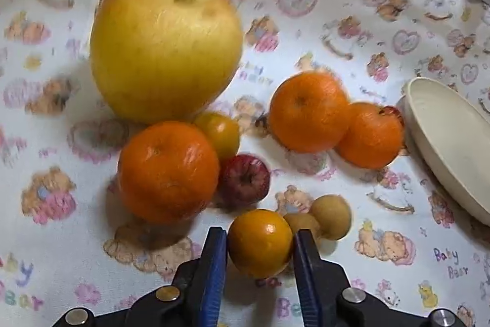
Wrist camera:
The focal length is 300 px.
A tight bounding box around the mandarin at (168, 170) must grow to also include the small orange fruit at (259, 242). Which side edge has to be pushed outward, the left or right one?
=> right
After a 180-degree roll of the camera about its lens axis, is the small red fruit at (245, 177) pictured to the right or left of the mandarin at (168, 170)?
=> left
